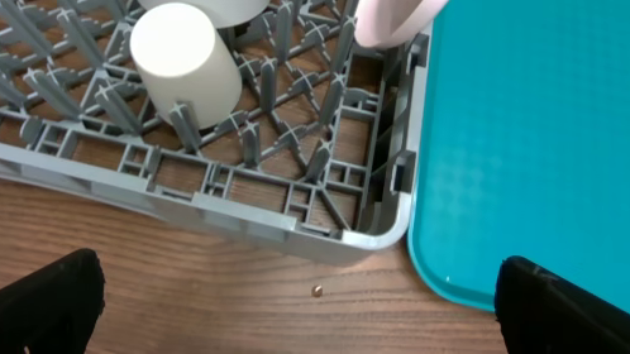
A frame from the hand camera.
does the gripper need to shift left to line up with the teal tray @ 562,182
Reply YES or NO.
NO
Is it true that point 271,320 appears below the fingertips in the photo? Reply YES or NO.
YES.
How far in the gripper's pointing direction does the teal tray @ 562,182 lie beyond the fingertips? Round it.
Along the tool axis, the teal tray @ 562,182 sits beyond the tool tip by 10 inches.
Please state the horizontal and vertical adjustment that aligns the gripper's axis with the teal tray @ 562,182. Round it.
Aligning the claw with the teal tray @ 562,182 in the gripper frame takes 10 inches right and 6 inches down.
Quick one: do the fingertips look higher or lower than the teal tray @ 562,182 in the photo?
In the photo, the fingertips appear lower than the teal tray @ 562,182.
